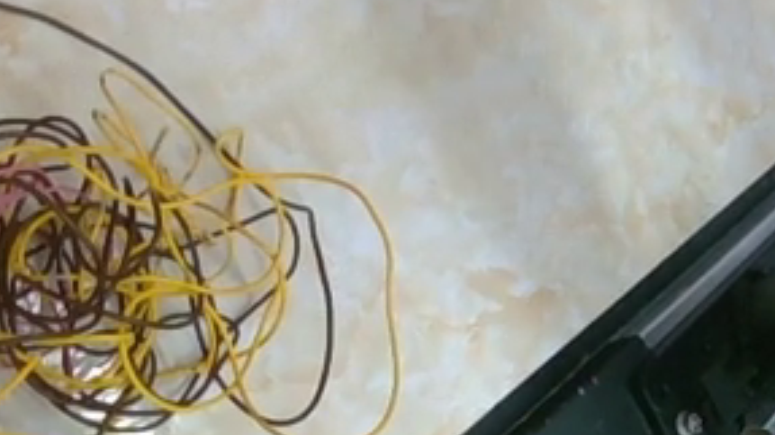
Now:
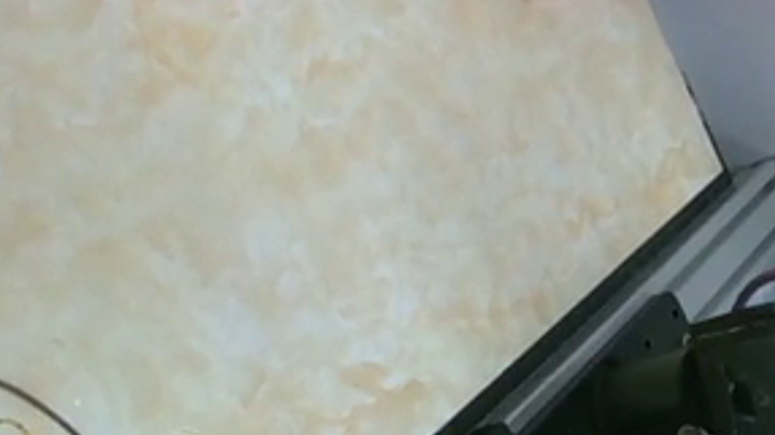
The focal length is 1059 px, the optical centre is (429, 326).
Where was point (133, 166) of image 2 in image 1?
[250, 53]
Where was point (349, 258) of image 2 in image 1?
[476, 156]
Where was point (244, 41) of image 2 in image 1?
out of view
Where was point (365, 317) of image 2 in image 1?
[493, 219]
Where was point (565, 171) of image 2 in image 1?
[709, 69]
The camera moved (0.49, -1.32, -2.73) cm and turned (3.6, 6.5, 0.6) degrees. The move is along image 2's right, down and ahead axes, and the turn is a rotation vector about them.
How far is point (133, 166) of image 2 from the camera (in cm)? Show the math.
Same point in image 1: (250, 53)
Lens distortion: small
Corrected for the turn = (250, 53) rotated by (-3.6, -6.5, -0.6) degrees = (124, 119)
Parallax in y = 119 - 166 = -47 px
Pixels from centre = 119 - 326 = -207 px
Depth = (focal length * move down - pixels from centre * move ahead) / parallax = (1059 * (-1.32) - (-207) * (-2.73)) / (-47) = (-1397.88 - 565.11) / (-47) = -1962.99 / (-47) = 41.8 cm
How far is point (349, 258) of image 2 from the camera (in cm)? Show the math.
Same point in image 1: (476, 156)
Lens distortion: small
Corrected for the turn = (476, 156) rotated by (-3.6, -6.5, -0.6) degrees = (354, 224)
Parallax in y = 224 - 258 = -34 px
Pixels from centre = 224 - 326 = -102 px
Depth = (focal length * move down - pixels from centre * move ahead) / parallax = (1059 * (-1.32) - (-102) * (-2.73)) / (-34) = (-1397.88 - 278.46) / (-34) = -1676.34 / (-34) = 49.3 cm
